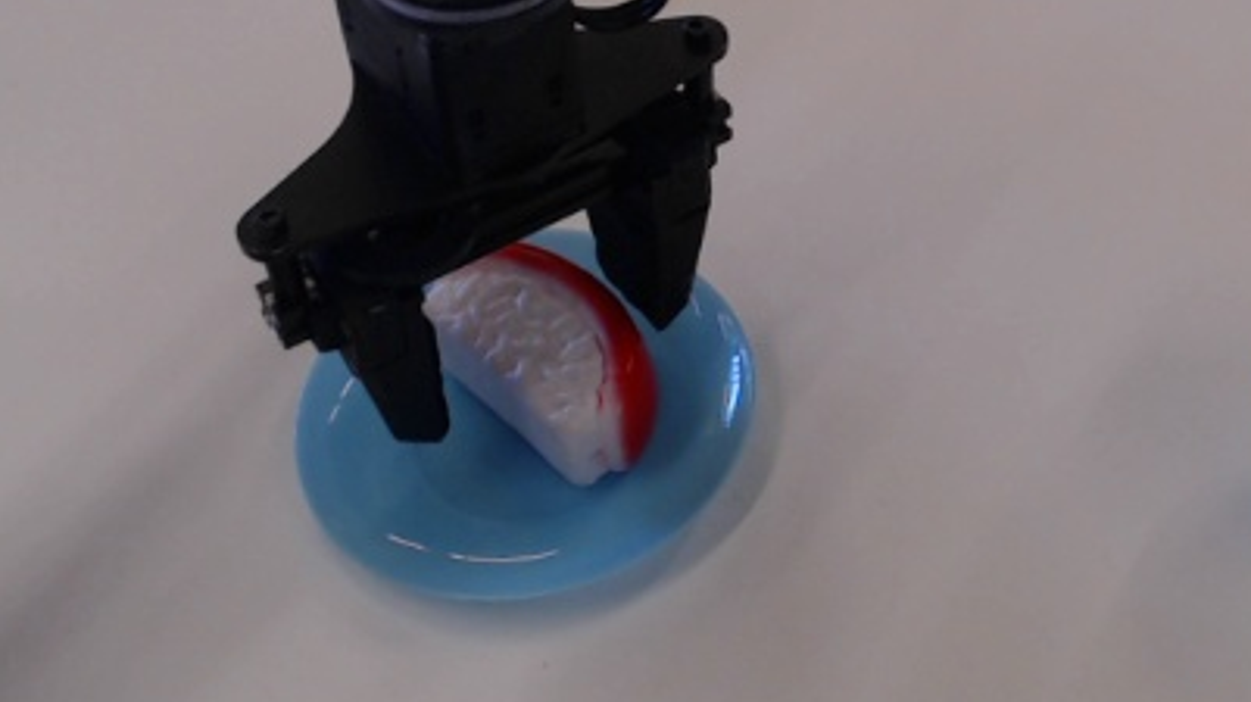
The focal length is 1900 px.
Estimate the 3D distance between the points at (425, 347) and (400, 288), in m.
0.016
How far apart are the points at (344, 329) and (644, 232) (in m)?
0.066
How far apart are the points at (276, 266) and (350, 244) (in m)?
0.015
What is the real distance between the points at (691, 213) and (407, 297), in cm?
6.4
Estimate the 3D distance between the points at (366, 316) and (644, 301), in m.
0.076
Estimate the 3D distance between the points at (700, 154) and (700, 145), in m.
0.002
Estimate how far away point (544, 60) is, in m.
0.340
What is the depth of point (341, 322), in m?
0.357
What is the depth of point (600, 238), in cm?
41.7
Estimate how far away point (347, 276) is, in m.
0.352
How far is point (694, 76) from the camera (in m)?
0.376
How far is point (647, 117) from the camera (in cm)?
37.9
